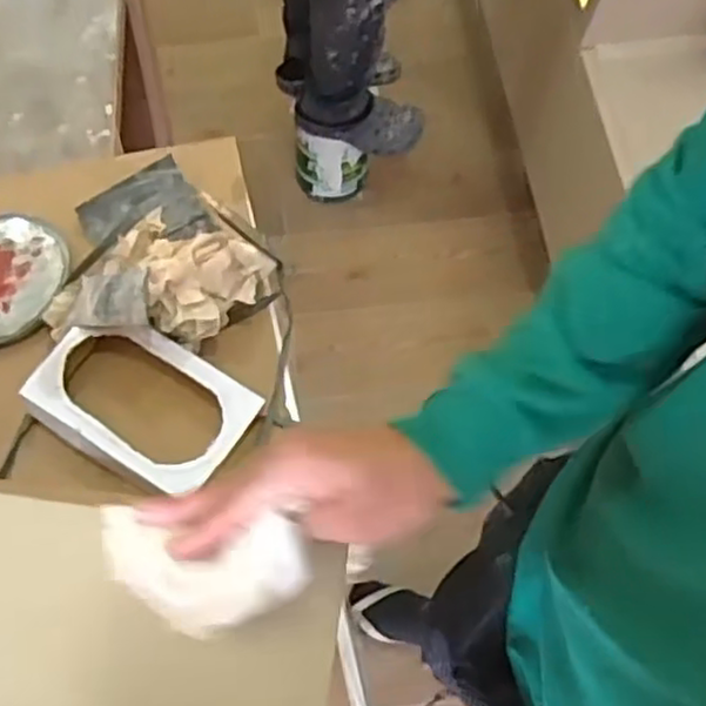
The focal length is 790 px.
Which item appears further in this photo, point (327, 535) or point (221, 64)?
point (221, 64)

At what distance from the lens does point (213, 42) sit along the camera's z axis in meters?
2.004

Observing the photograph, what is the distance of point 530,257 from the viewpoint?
1.755 metres

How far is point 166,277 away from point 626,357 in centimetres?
37.1

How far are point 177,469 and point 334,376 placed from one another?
3.035 feet

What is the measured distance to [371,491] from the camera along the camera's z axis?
0.407 meters

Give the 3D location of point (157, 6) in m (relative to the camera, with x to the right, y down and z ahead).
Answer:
(-0.481, -0.819, 1.997)

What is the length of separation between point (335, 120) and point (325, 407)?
0.544m

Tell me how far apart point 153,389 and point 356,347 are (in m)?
0.903

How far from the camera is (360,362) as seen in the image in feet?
5.221

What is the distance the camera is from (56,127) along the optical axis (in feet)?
3.467

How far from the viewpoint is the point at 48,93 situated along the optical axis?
1.060 m

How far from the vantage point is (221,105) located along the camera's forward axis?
1986 mm

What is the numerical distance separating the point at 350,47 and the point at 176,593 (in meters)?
1.188

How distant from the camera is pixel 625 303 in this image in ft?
1.505

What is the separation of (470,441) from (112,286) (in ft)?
1.245

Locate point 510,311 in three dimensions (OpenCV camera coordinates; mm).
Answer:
(305, -72, 1661)

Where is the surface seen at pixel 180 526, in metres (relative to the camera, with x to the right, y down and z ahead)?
(-0.099, 0.099, 0.431)

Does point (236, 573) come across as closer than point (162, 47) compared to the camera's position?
Yes

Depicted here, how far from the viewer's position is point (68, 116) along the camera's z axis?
1066 millimetres
